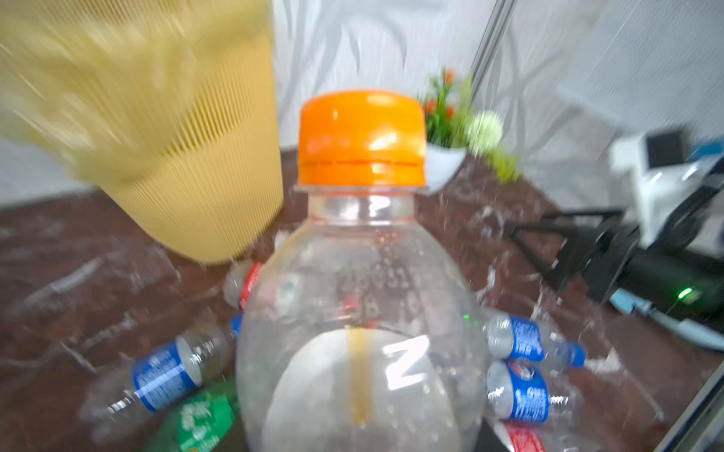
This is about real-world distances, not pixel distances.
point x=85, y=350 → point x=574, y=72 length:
83.4 cm.
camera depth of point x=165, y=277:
38.2 cm.
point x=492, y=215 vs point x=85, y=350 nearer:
Point x=85, y=350.
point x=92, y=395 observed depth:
24.6 cm.
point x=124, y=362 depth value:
31.3 cm.
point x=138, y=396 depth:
25.3 cm.
